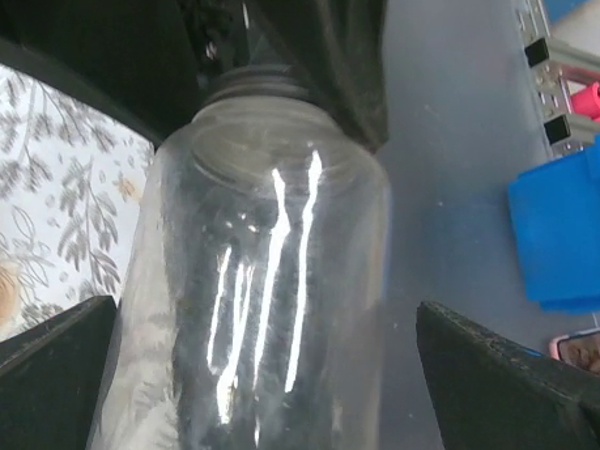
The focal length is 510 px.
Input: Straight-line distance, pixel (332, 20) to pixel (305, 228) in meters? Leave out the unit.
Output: 0.043
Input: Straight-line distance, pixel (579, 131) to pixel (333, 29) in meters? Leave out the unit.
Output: 0.653
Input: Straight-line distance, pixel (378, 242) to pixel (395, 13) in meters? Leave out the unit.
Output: 0.488
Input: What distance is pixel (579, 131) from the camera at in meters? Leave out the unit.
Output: 0.659
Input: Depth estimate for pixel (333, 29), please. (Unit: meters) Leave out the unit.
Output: 0.106
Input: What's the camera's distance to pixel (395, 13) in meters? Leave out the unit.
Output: 0.553
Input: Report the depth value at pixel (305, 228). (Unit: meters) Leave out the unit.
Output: 0.113
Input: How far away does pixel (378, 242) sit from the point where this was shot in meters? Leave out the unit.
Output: 0.128
